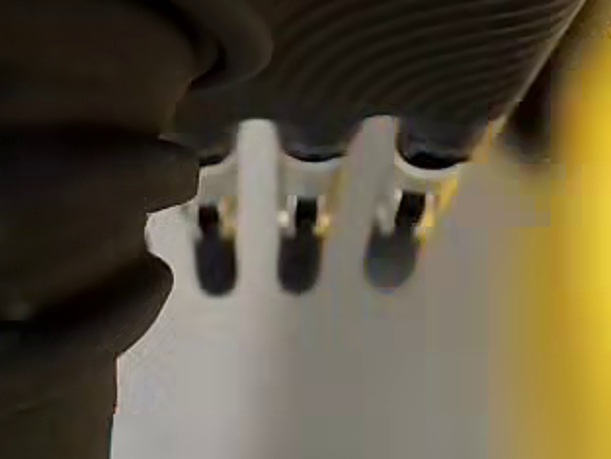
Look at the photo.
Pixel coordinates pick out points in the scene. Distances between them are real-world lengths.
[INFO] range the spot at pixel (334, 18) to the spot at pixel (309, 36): 4mm
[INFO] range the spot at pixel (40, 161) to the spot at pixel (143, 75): 15mm
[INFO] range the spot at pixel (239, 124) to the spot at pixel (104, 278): 65mm
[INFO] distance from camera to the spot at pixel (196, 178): 81mm
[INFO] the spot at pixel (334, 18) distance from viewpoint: 87mm
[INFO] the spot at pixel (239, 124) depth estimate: 122mm
